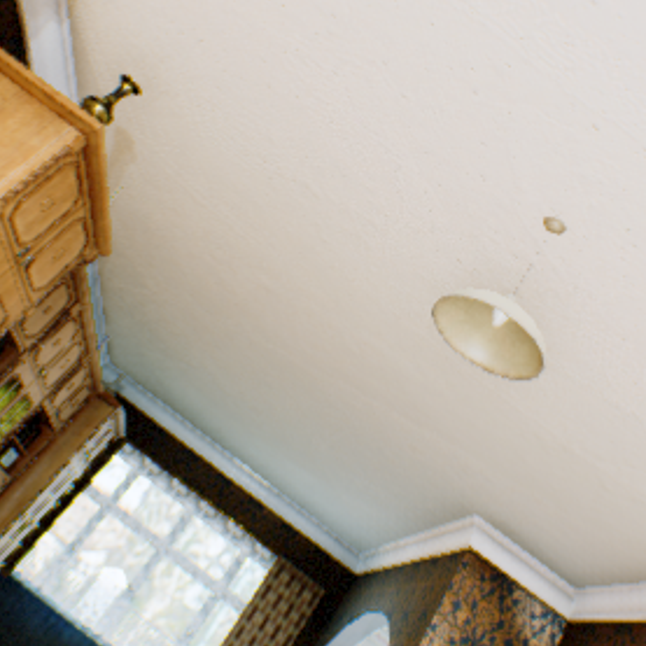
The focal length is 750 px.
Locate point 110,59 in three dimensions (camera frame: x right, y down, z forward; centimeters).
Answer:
(-124, -158, 441)

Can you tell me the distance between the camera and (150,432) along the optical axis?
420 inches

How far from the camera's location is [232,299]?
6.26 meters

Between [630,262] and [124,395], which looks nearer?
[630,262]

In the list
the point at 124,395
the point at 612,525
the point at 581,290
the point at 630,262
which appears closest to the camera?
the point at 630,262

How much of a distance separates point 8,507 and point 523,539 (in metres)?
5.04

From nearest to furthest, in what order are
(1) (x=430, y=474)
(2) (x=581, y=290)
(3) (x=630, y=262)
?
(3) (x=630, y=262), (2) (x=581, y=290), (1) (x=430, y=474)

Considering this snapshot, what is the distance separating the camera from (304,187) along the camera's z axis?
4221 millimetres

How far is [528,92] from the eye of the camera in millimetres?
2669

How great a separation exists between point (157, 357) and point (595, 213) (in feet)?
22.5

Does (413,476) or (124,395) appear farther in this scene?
(124,395)

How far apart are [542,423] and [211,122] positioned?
2720 mm

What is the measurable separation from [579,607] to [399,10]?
18.2ft

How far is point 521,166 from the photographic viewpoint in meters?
3.02

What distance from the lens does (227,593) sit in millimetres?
10346

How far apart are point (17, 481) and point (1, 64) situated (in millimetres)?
5658

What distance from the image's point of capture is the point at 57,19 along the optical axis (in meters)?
4.31

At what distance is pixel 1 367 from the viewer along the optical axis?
19.3ft

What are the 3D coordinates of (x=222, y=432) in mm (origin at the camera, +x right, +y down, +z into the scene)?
(-1170, 1257, 10002)

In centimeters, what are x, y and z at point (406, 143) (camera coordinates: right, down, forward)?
(40, -84, 336)

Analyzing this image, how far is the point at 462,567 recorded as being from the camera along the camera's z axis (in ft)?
22.1

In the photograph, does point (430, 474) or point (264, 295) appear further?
point (430, 474)

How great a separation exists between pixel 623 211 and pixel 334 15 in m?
1.45
